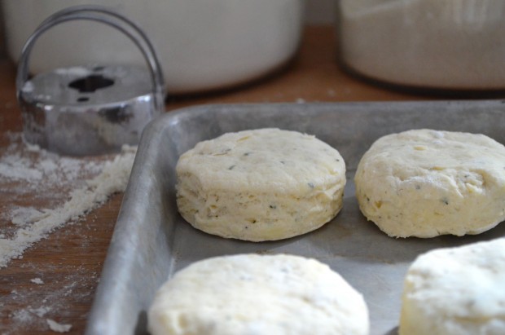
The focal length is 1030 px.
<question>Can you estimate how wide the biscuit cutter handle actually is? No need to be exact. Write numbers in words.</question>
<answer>Six centimetres.</answer>
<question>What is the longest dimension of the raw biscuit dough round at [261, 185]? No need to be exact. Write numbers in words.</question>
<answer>Seven centimetres.</answer>
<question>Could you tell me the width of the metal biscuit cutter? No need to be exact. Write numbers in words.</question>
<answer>Seven centimetres.</answer>
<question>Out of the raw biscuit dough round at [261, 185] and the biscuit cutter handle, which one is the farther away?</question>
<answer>The biscuit cutter handle.</answer>
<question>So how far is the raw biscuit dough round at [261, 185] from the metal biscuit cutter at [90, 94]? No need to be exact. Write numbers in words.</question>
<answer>Thirteen centimetres.</answer>
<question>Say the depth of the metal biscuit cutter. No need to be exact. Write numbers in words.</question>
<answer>Fifty centimetres.</answer>
